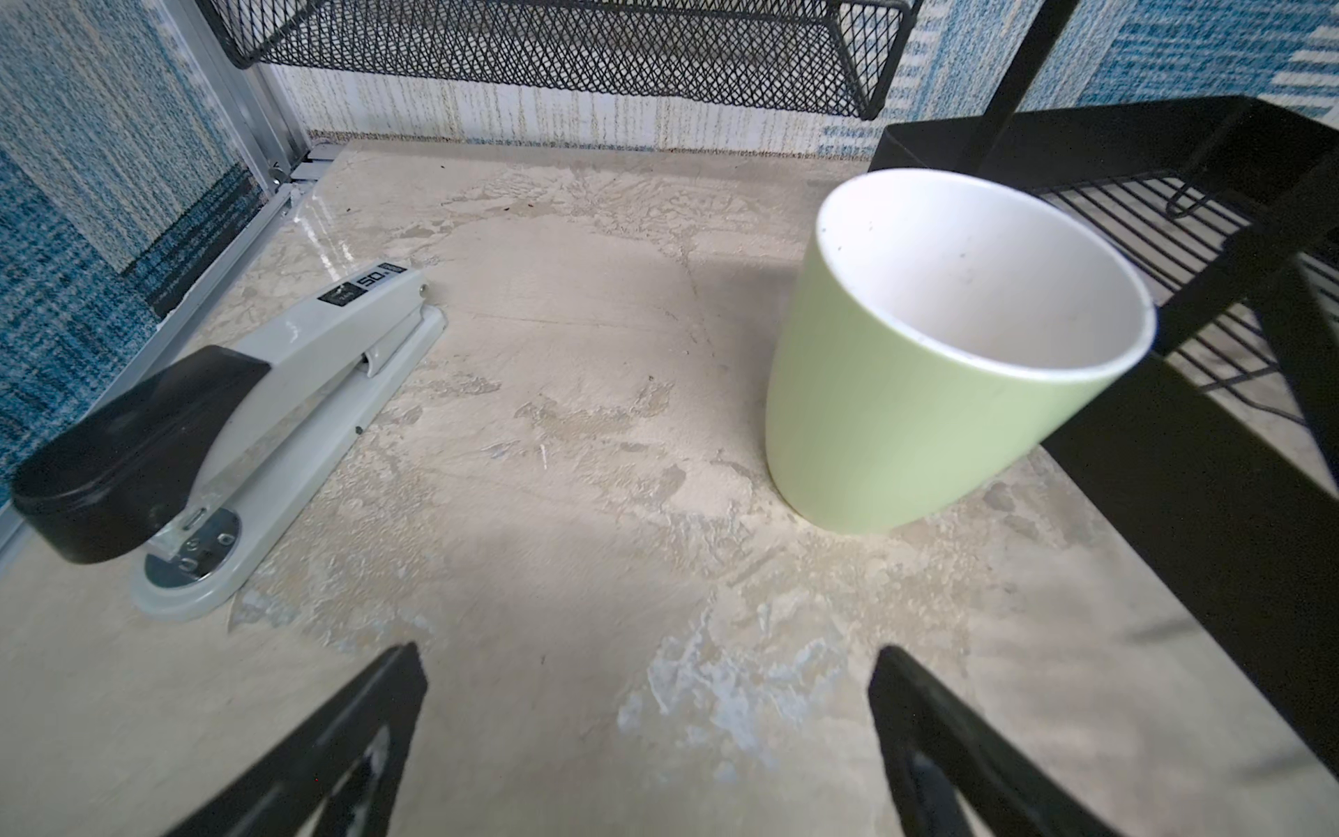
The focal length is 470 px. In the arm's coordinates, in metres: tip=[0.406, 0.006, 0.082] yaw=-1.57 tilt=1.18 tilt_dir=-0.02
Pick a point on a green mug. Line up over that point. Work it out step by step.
Green mug: pixel (927, 376)
Going straight down, the gripper lands at: (638, 728)
Gap right in the picture ≈ 0.064 m
Gap up in the picture ≈ 0.053 m
Picture right, in the arm's axes = (cos(yaw), sin(yaw)) = (cos(-1.57), sin(-1.57)) = (0.001, -1.000)
Picture up, in the arm's axes = (-sin(yaw), cos(yaw)) = (1.000, 0.001)
Move = gap right × picture right + gap up × picture up = 0.064 × (0.001, -1.000) + 0.053 × (1.000, 0.001) = (0.053, -0.064) m
Target = tip + move = (0.406, 0.006) + (0.053, -0.064) = (0.459, -0.058) m
Distance to move = √(0.053² + (-0.064)²) = 0.083 m
Lined up before the move (within 0.02 m)? 0.083 ≥ 0.02, so no
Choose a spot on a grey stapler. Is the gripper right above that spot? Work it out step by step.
Grey stapler: pixel (238, 435)
Going straight down, the gripper lands at: (638, 728)
Gap right in the picture ≈ -0.135 m
Gap up in the picture ≈ 0.072 m
Picture right, in the arm's axes = (cos(yaw), sin(yaw)) = (cos(-1.57), sin(-1.57)) = (0.001, -1.000)
Picture up, in the arm's axes = (-sin(yaw), cos(yaw)) = (1.000, 0.001)
Move = gap right × picture right + gap up × picture up = -0.135 × (0.001, -1.000) + 0.072 × (1.000, 0.001) = (0.072, 0.135) m
Target = tip + move = (0.406, 0.006) + (0.072, 0.135) = (0.478, 0.141) m
Distance to move = √(0.072² + 0.135²) = 0.153 m
Lined up (within 0.02 m)? 0.153 ≥ 0.02, so no
